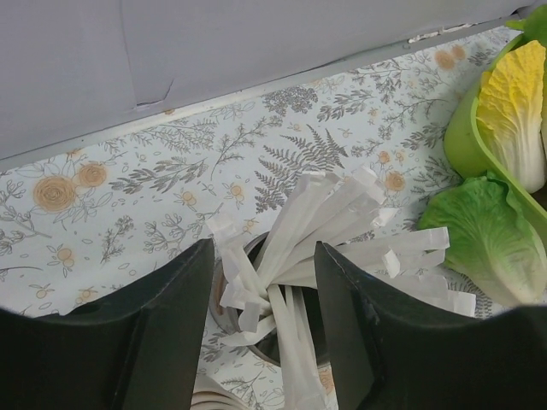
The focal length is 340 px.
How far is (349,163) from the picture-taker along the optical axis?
46.1 centimetres

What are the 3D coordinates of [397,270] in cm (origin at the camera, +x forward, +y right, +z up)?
(19.9, 7.8, -3.7)

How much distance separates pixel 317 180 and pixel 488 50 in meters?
0.61

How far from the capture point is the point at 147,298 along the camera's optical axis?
0.272 feet

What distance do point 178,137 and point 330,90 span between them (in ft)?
0.75

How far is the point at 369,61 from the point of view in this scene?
520 millimetres

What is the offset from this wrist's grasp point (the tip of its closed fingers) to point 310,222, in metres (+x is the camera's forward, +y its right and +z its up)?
(0.085, 0.032, 0.008)

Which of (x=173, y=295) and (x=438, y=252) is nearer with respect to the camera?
(x=173, y=295)

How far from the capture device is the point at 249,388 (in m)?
0.36

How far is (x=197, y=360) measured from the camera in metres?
0.12

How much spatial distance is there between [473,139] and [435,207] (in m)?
0.10

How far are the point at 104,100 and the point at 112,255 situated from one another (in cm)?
16.5

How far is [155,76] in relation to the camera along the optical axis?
356 mm

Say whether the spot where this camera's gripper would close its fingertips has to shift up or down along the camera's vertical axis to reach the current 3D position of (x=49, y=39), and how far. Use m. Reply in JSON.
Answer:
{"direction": "up", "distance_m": 0.148}

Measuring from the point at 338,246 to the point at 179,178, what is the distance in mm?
223

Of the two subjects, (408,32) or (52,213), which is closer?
(52,213)

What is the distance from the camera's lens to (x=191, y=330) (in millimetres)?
108

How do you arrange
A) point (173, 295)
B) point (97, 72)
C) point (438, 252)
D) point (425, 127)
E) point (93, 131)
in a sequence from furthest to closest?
point (425, 127) → point (93, 131) → point (97, 72) → point (438, 252) → point (173, 295)

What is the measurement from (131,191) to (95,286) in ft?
0.35

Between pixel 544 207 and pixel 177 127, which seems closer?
pixel 177 127

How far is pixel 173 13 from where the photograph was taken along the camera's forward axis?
0.29m

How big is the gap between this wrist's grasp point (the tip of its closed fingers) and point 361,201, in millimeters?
93

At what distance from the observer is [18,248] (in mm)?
329

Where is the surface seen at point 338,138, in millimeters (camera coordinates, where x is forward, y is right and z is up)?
(465, 99, 96)

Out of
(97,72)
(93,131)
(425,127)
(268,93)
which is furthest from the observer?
(425,127)

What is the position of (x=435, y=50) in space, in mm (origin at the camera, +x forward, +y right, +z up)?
(561, 285, 266)

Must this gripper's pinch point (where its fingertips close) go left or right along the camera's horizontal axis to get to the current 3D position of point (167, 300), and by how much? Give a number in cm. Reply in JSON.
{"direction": "left", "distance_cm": 2.3}
